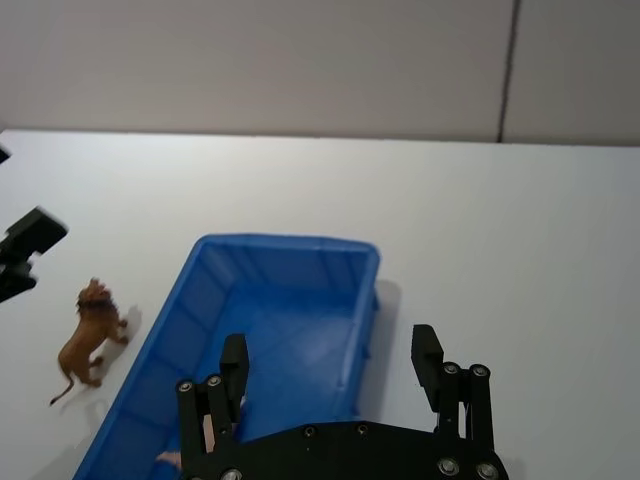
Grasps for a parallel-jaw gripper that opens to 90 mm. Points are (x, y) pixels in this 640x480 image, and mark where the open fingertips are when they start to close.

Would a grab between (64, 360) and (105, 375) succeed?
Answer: Yes

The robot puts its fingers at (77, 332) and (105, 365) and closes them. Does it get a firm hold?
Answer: Yes

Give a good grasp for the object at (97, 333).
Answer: [[73, 317], [136, 304]]

